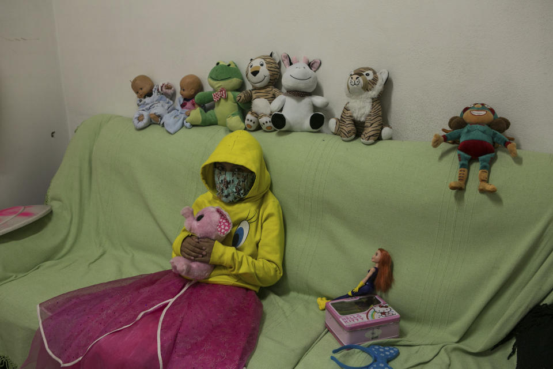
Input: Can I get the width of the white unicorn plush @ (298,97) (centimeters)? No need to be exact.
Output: About 16cm across.
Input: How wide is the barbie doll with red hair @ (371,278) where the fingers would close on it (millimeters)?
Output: Roughly 66mm.
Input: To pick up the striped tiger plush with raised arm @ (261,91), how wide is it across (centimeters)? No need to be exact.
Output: Something like 13cm.
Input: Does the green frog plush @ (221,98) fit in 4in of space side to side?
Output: No.
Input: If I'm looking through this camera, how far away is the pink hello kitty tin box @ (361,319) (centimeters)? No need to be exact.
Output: Depth: 126cm.
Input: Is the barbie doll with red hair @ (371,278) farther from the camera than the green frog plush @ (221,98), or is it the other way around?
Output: It's the green frog plush.
